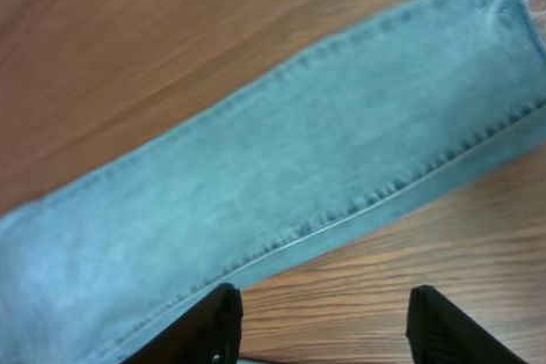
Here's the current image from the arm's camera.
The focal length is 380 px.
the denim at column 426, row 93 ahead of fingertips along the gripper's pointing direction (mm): 212
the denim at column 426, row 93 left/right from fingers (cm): right: 8
